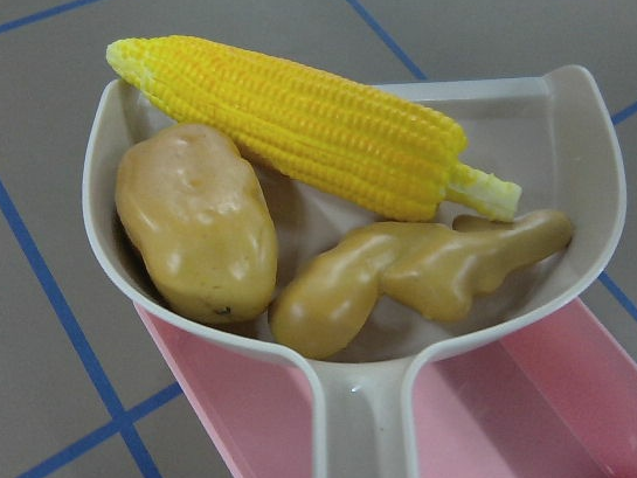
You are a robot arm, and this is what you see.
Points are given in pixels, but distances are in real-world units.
What's the straight distance from point [191, 124] over to point [221, 286]? -> ~2.6 inches
Point [29, 18] and point [548, 292]: which is further from the camera? -> point [29, 18]
From the camera, how far is point [191, 124]? -> ~8.2 inches
Please determine whether point [221, 286] is closer to the camera than point [208, 59]. -> yes
Depth of point [452, 472] from the viewer? -> ~15.2 inches
Is point [295, 284] less than 16 inches out from the lens? -> yes
